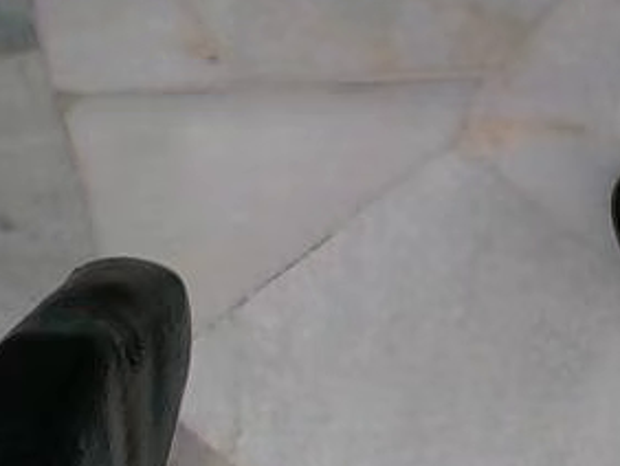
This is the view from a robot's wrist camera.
| the spot at <240, 295> vs the spot at <133, 418> farther | the spot at <240, 295> |
| distance from camera to the spot at <497, 190> | 628 mm |
| the spot at <486, 396> camera range | 648 mm |
